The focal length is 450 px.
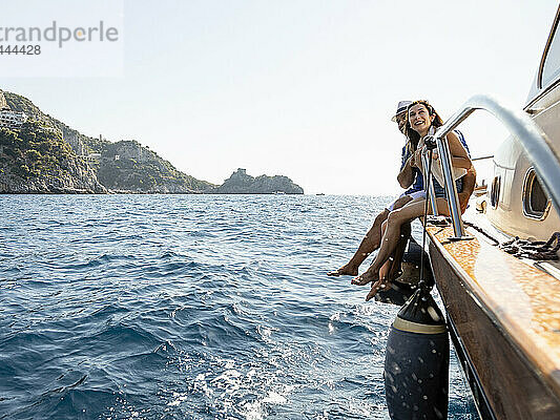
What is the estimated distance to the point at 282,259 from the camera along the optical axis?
1090cm

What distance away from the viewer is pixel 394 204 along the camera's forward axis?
3985 millimetres

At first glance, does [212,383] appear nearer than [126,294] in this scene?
Yes

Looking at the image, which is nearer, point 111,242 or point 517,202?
point 517,202

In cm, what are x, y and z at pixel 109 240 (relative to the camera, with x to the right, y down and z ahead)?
(-530, 97, 1415)

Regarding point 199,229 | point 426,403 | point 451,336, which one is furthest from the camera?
point 199,229

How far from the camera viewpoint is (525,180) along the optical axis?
260 cm

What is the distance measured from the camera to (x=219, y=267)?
31.1 ft

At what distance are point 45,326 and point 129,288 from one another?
2.08 m

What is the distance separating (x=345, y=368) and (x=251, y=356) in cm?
94

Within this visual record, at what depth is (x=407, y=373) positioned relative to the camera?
7.74ft

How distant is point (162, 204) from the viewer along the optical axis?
51952 mm

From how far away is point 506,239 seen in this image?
9.02ft

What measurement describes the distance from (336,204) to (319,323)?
2305 inches

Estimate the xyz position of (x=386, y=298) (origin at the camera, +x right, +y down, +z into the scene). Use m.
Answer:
(0.89, 0.74, 3.79)

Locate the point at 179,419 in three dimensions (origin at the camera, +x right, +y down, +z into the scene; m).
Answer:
(-0.74, 1.53, 3.33)

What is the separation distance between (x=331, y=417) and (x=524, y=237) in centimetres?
199

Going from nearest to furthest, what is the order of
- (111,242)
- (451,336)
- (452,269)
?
(452,269) → (451,336) → (111,242)

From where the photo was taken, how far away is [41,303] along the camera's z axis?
6519 millimetres

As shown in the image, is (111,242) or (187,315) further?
(111,242)

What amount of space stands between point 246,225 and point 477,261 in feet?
65.5

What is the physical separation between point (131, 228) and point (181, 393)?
16194 mm

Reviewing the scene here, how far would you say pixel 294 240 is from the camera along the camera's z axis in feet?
50.0
